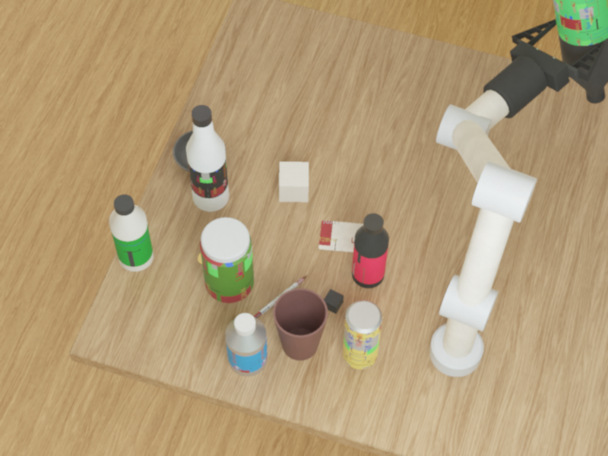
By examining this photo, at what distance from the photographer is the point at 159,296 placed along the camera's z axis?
189.6cm

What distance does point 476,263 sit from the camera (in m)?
1.616

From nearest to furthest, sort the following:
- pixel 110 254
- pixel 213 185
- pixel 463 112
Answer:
1. pixel 463 112
2. pixel 213 185
3. pixel 110 254

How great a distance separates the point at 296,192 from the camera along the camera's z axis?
77.24 inches

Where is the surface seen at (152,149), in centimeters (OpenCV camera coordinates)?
(-37.5, -19.4, 299.1)

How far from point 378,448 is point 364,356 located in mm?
134

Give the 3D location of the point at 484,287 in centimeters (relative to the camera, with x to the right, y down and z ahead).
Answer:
(24.5, 8.1, 164.6)

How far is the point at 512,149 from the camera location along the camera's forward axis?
2.042m

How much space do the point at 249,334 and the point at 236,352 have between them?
0.040 m

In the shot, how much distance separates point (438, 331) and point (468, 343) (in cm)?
7.4

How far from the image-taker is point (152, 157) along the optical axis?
297.8 cm

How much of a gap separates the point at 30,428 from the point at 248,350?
1.037m

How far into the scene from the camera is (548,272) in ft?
6.304

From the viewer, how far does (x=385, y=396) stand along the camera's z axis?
5.946 feet

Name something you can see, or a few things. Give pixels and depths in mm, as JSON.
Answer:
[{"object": "cup", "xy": [300, 320], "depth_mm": 1847}, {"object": "can", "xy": [362, 334], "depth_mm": 1726}]

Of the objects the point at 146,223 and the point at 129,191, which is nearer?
the point at 146,223

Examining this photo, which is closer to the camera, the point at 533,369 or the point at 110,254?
the point at 533,369

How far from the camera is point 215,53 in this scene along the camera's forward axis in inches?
84.37
